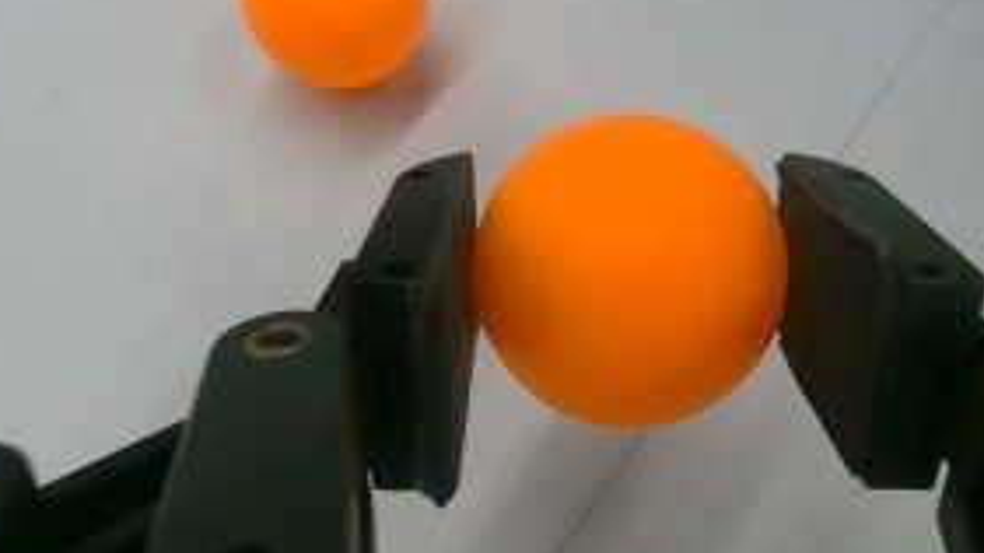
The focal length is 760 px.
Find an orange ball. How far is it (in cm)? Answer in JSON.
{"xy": [632, 260], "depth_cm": 9.1}
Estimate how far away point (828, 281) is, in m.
0.10
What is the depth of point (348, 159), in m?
0.18
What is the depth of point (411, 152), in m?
0.18
